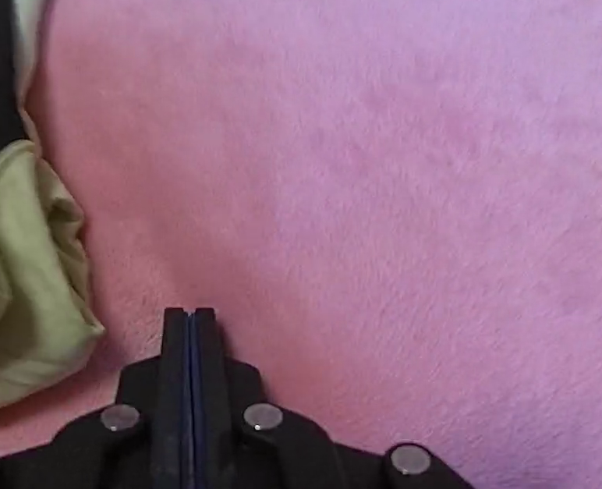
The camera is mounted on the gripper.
[request] Distance of pixel (431, 76) from the lens?
a: 5.9 inches
b: 12.3 inches
c: 25.7 inches
[reply] a
[request] Looking at this photo, is pixel (221, 103) or pixel (207, 337) farther from where the picture was taken?
a: pixel (207, 337)
b: pixel (221, 103)
[reply] b
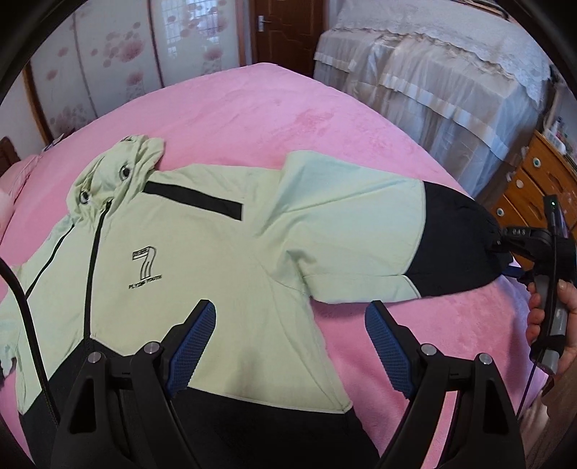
[request] Distance of pixel (419, 284) from the lens?
a: 8.3 inches
b: 21.2 inches
c: 13.2 inches
[reply] a
[request] Looking at this photo, is pixel (405, 338) or pixel (387, 89) farther from where the picture was taken?
a: pixel (405, 338)
b: pixel (387, 89)
[reply] b
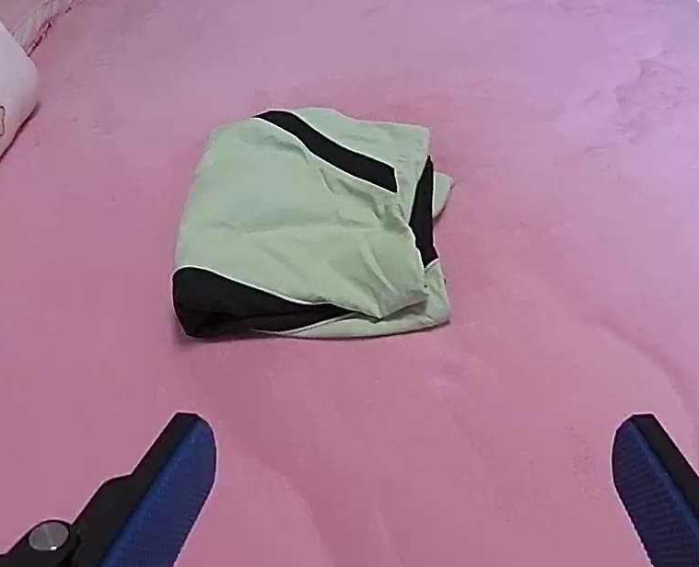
[request] Distance of pixel (452, 562) from the lens?
a: 15.0 inches
b: 7.4 inches
[reply] a
[request] Looking at this photo, is pixel (158, 2) or pixel (89, 191) farther from where the picture was taken?
a: pixel (89, 191)
b: pixel (158, 2)
[reply] b
